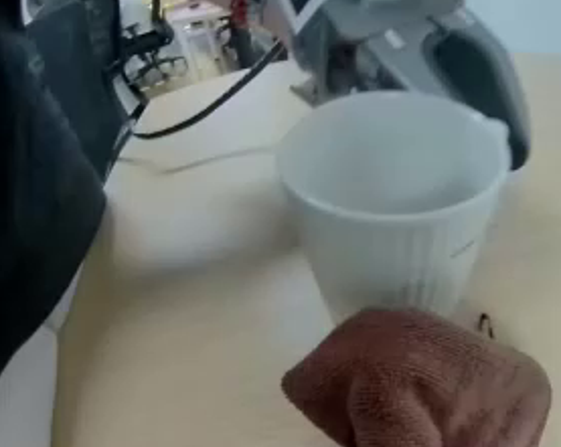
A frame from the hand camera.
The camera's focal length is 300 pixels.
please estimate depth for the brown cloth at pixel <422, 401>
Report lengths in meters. 0.072 m
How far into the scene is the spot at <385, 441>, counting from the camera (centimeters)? 6.9 cm
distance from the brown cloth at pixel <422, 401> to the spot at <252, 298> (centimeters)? 14.8 cm
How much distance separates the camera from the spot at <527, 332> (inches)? 5.1 in
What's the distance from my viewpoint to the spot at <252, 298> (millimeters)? 208 mm
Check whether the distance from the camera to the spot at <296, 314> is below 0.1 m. no
